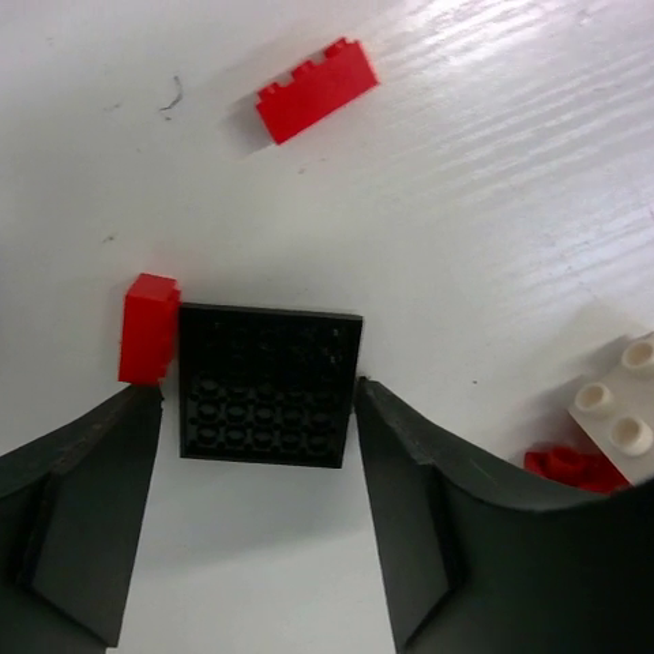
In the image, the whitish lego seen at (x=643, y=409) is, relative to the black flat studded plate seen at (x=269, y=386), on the right.
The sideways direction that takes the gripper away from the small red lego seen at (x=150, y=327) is right.
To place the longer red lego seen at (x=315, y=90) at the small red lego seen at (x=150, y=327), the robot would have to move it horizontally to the left in the image.
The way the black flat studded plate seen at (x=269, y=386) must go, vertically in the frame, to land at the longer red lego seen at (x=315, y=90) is up.
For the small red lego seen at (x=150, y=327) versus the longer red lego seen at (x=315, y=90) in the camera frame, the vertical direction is down.
